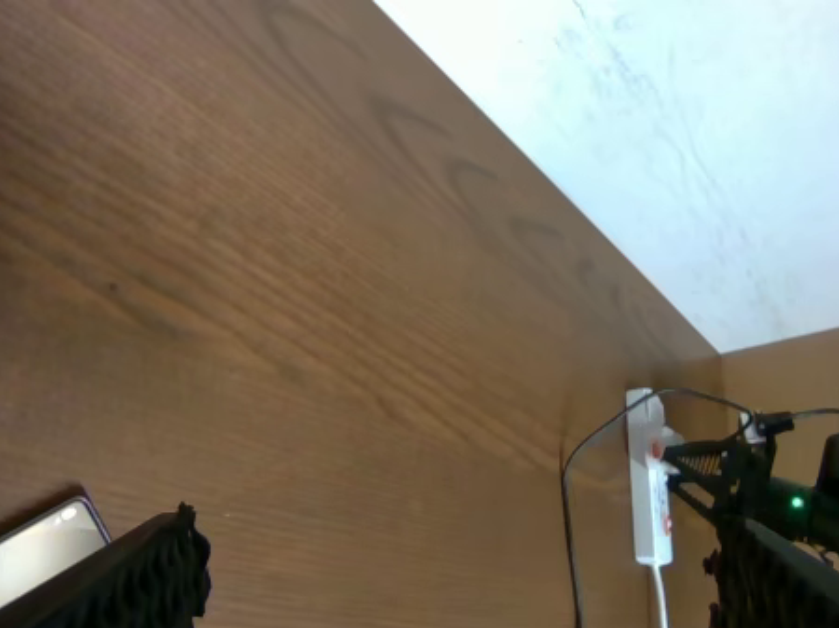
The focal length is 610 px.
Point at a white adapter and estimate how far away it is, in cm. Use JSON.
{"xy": [651, 436], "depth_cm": 72.7}
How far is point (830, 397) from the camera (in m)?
1.015
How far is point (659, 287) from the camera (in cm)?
96.3
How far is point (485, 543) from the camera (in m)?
0.485
